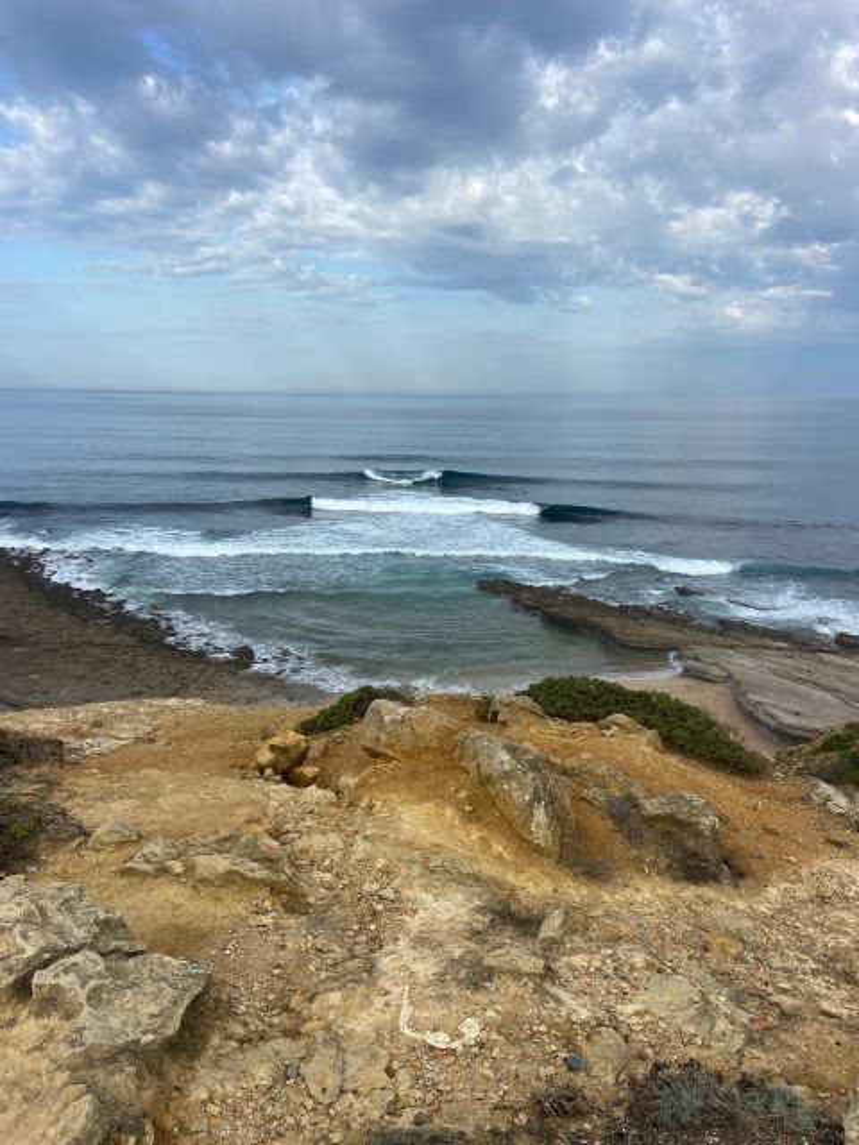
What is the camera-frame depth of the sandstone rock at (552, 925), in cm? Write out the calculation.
Edges: (554, 908), (546, 943)
Real span across the line of sight ~ 30.6 cm
Span in pixels = sqrt((554 - 546)**2 + (943 - 908)**2) = 36 px
Focal length ~ 790 px
Distance = focal length * real span / span in pixels = 790 * 30.6 / 36 = 671.5 cm
